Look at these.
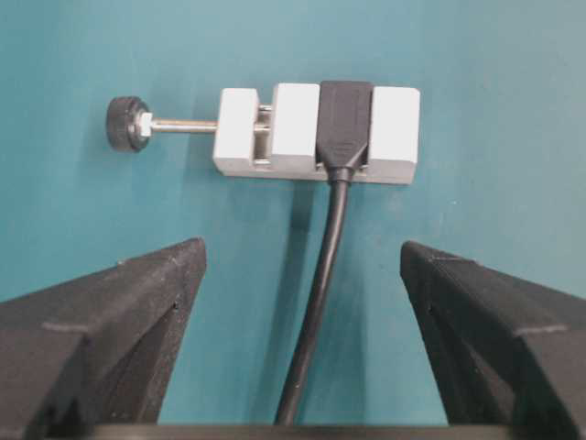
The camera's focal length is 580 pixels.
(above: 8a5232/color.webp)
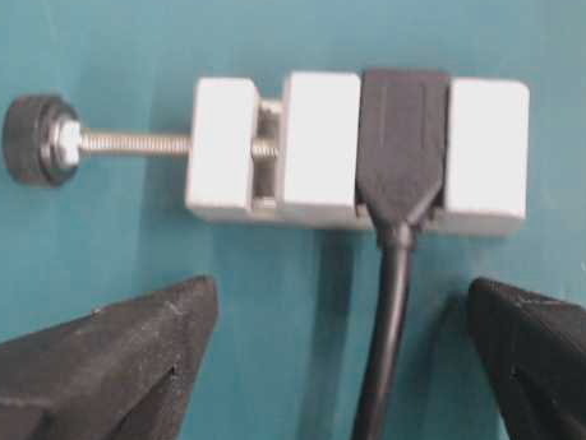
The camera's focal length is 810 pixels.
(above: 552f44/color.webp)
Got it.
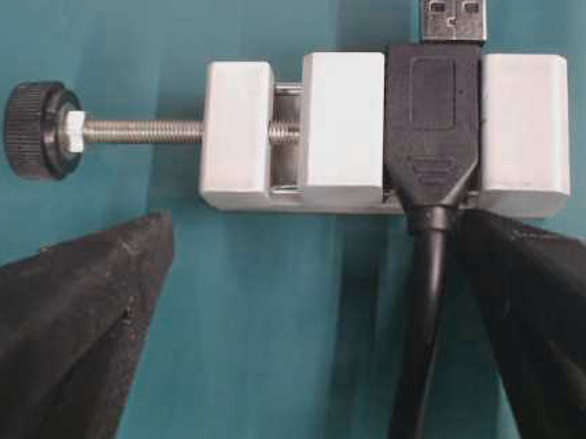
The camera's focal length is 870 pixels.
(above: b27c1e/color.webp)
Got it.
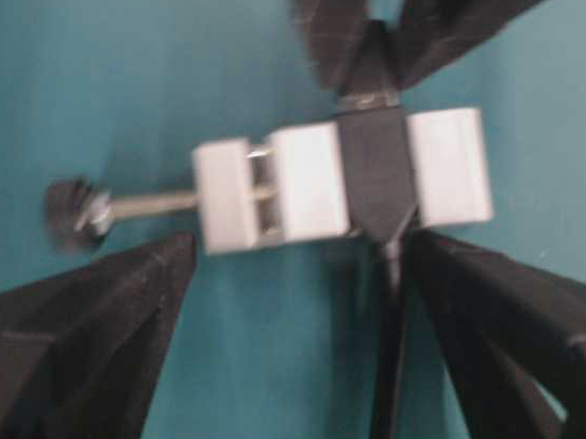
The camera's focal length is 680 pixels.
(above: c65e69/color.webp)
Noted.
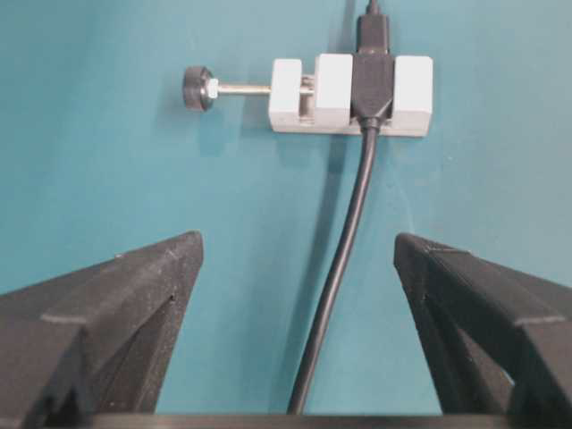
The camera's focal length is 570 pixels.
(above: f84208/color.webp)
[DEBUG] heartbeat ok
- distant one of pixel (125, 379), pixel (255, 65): Pixel (255, 65).
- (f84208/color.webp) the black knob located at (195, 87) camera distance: 24.2 cm.
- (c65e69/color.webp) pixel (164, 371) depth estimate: 17.0 cm.
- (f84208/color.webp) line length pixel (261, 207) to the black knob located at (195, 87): 5.9 cm.
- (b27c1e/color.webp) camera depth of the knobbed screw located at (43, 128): 15.2 cm.
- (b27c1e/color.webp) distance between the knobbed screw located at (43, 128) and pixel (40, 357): 5.8 cm.
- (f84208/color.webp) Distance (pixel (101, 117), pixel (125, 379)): 17.2 cm.
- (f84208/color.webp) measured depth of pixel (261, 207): 24.8 cm.
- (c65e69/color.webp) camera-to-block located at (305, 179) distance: 14.3 cm.
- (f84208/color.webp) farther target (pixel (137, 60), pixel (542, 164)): Pixel (137, 60).
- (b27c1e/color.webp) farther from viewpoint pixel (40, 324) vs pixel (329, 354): Pixel (329, 354).
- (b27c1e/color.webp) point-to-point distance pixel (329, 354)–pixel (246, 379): 1.7 cm.
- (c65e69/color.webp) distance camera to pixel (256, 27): 18.2 cm.
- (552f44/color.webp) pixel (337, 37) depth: 18.0 cm.
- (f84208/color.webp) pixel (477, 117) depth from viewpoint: 24.7 cm.
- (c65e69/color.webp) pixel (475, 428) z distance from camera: 12.8 cm.
